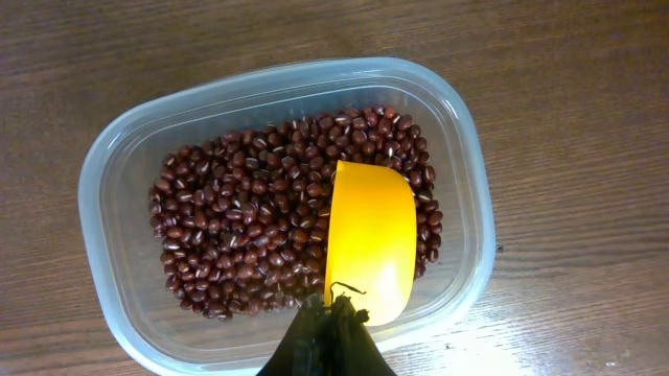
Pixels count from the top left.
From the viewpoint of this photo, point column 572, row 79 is 0.210 m away.
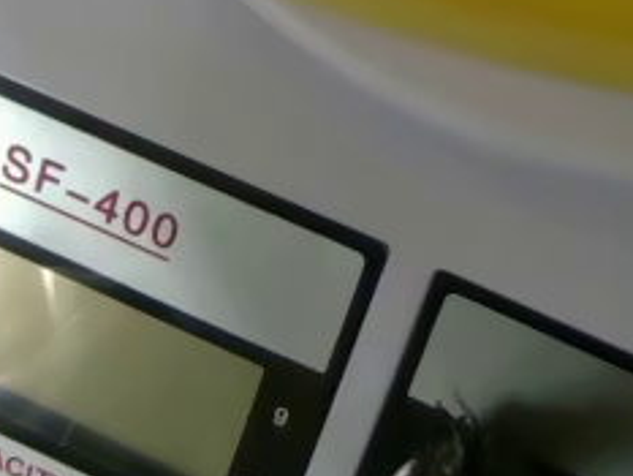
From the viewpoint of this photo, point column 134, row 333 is 0.109 m away.
